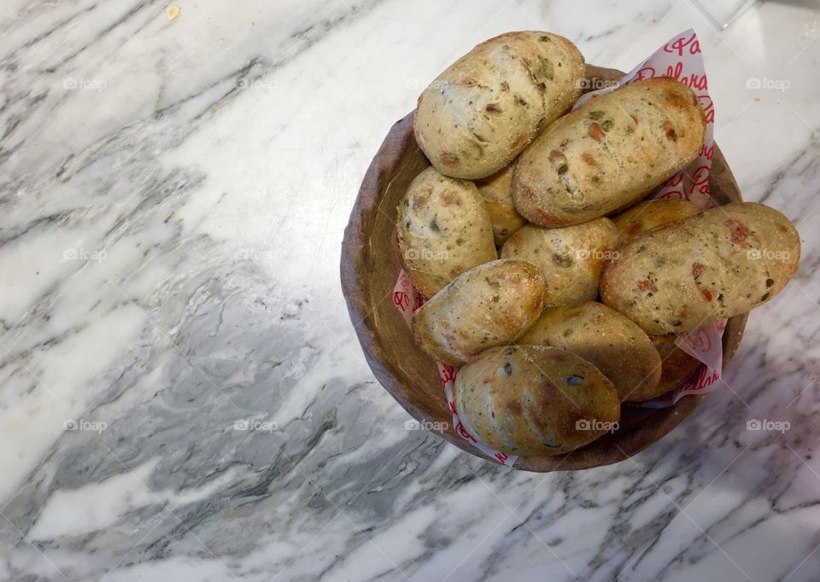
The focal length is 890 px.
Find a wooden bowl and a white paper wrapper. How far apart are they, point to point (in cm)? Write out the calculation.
Wooden bowl: at (419, 366), depth ≈ 55.7 cm
White paper wrapper: at (680, 185), depth ≈ 54.8 cm
Gap across the image ≈ 19.5 cm
Depth gap = 55.7 - 54.8 = 0.9 cm
Total distance = sqrt(gap across the image^2 + depth gap^2) = sqrt(19.5^2 + 0.9^2) = 19.5 cm
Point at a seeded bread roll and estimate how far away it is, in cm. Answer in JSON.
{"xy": [703, 269], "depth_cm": 49.8}
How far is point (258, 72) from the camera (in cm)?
65.6
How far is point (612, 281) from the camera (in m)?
0.52
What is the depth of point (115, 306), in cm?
65.1
